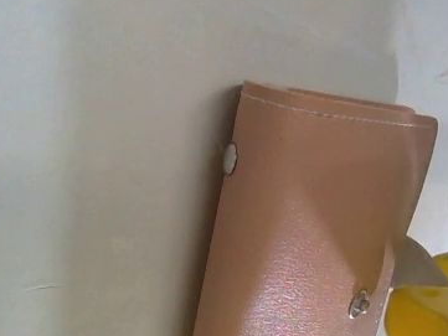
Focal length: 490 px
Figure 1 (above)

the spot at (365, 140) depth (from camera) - 11.3 cm
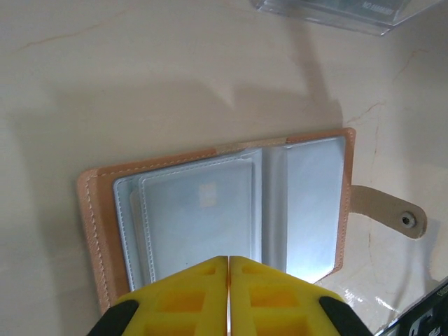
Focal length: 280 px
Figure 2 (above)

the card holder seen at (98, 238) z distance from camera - 11.0 cm
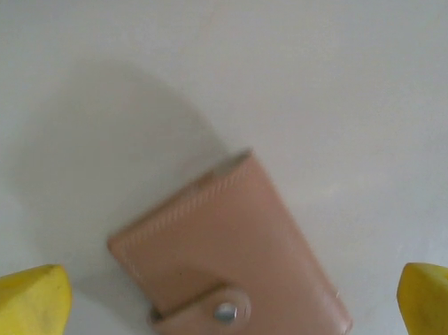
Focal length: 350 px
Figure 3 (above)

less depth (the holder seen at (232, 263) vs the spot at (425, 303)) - the spot at (425, 303)
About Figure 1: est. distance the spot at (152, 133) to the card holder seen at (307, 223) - 4.0 cm
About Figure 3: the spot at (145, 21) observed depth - 13.9 cm
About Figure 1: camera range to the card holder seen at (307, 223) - 10.9 cm
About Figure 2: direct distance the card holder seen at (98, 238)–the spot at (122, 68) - 6.7 cm
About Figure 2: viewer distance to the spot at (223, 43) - 12.1 cm
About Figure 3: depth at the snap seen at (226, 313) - 15.7 cm
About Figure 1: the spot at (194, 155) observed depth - 10.2 cm
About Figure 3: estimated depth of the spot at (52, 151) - 14.7 cm
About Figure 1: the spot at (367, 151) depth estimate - 11.5 cm
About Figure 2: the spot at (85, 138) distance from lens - 10.1 cm
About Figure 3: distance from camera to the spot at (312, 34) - 15.3 cm
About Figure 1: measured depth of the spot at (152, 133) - 9.4 cm
